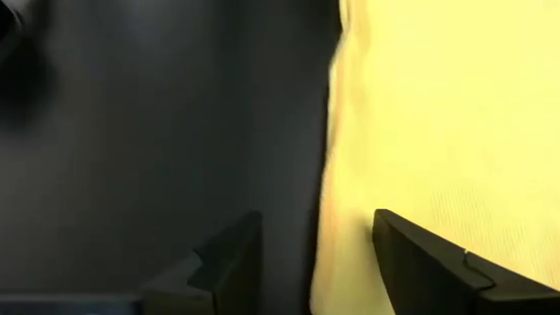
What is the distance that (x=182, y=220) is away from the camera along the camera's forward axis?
127 mm

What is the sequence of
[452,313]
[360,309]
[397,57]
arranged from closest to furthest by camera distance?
1. [452,313]
2. [360,309]
3. [397,57]

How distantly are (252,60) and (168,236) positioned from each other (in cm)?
9.6

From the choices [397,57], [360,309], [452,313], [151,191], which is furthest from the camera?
[397,57]

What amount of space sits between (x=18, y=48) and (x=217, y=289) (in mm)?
181

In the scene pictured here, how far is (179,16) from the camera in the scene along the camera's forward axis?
18.4 centimetres

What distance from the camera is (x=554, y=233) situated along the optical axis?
12.4 centimetres

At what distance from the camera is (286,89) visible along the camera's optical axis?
0.160m

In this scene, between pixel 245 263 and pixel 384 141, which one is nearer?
pixel 245 263

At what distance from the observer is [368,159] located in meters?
0.138

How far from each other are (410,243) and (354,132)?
0.237ft

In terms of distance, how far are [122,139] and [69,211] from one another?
36 millimetres

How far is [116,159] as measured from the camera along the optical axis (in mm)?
139

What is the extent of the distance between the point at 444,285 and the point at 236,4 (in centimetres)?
17.9

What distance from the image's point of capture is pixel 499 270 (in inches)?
2.53

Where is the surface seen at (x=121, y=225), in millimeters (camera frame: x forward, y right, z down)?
(125, -60, 26)

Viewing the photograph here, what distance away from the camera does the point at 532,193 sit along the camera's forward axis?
5.20 inches

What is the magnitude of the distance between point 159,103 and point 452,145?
133 millimetres

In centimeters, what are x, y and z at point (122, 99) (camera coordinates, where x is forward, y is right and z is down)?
(15.5, -7.3, -2.7)

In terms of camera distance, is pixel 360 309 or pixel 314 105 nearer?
pixel 360 309

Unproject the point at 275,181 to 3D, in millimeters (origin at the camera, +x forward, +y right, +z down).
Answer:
(136, -2, 10)

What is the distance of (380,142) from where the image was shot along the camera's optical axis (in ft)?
0.464

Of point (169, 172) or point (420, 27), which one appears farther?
point (420, 27)
